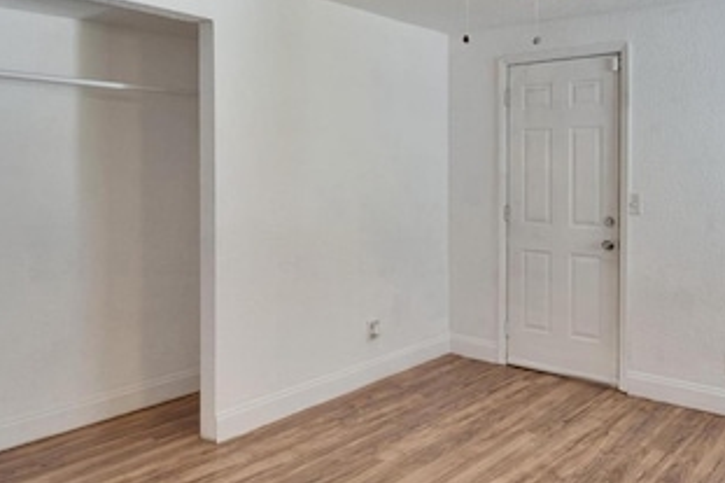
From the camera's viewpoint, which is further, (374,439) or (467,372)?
(467,372)

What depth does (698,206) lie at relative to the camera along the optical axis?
3333mm

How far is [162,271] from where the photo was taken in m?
4.27

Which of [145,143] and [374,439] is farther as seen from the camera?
[145,143]

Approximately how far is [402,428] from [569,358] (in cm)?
128

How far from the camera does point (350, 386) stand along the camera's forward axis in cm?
417

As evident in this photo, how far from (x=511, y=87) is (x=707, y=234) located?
5.43ft

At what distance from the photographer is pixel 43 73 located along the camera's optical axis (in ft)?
12.3

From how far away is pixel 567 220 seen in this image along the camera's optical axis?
403 cm

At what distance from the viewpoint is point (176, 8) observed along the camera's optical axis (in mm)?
3206

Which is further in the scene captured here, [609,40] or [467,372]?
[467,372]

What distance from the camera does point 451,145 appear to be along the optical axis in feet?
15.2

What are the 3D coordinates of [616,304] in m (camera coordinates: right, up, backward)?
(1.60, -0.40, -3.83)

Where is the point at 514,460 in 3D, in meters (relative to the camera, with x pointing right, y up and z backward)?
(0.73, -1.02, -3.03)

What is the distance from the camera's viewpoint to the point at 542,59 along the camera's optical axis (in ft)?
13.1

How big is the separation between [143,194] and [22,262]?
68 cm

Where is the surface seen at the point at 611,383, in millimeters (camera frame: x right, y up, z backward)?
(1571, -896, -3885)

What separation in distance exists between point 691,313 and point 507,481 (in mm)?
1495

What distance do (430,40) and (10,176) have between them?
2.54m

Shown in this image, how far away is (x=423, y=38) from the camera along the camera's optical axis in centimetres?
441

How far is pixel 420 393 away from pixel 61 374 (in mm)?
1903
